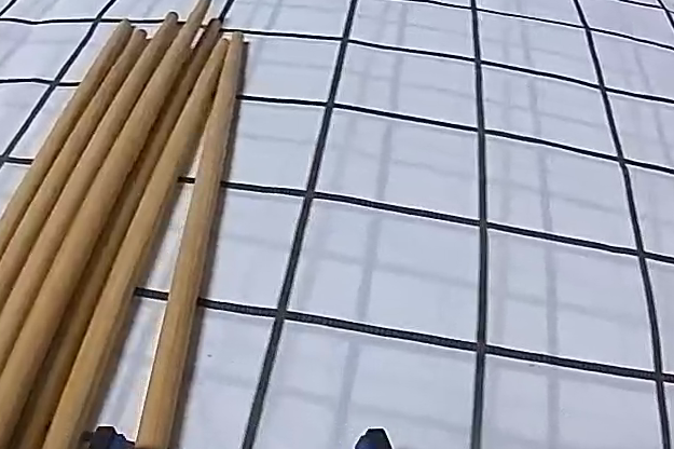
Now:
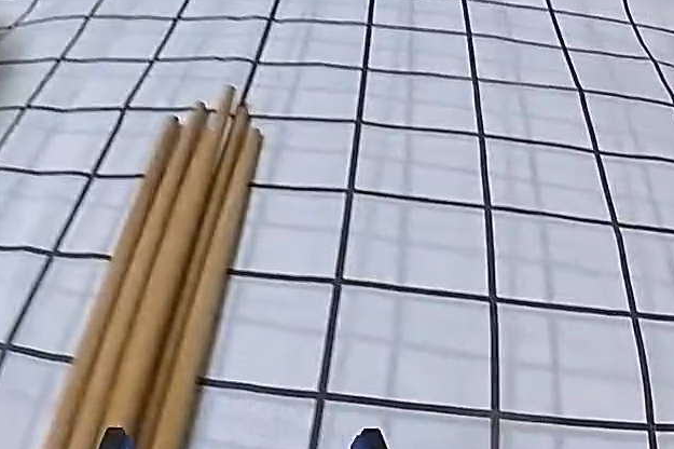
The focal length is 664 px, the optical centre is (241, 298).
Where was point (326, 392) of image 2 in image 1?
[287, 310]
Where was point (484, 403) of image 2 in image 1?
[469, 334]
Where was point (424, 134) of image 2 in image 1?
[416, 56]
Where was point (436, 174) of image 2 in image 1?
[426, 95]
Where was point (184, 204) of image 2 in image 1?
[142, 109]
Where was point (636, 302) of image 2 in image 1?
[643, 241]
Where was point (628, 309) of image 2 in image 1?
[634, 247]
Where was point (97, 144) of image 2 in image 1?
[64, 53]
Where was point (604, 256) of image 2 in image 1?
[608, 191]
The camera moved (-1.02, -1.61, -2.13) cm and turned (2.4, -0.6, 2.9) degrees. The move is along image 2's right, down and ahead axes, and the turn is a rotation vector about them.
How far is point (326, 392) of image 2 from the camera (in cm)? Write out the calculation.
Same point in image 1: (287, 310)
Lens distortion: small
Without the rotation = (287, 310) rotated by (-2.4, 0.6, -2.9) degrees = (295, 335)
Disparity in y = 335 − 392 = -57 px
Pixels from centre = 335 − 298 = 37 px
Depth = (focal length × move down − pixels from centre × move ahead) ÷ disparity = (664 × (-1.61) − 37 × (-2.13)) ÷ (-57) = (-1069.04 − (-78.81)) ÷ (-57) = -990.23 ÷ (-57) = 17.4 cm
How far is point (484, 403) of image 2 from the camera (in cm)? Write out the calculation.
Same point in image 1: (469, 334)
Lens distortion: too large to triangulate
Depth ≈ 16.8 cm
